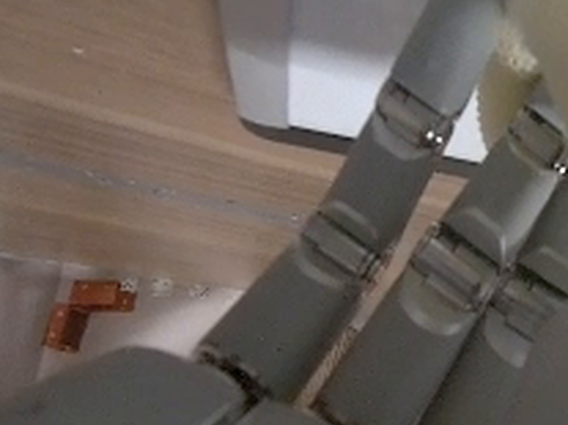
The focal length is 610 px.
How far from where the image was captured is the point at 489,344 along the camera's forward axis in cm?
9.5

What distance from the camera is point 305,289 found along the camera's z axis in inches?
3.71

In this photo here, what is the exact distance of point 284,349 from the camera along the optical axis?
0.293 ft

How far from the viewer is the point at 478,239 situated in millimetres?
97
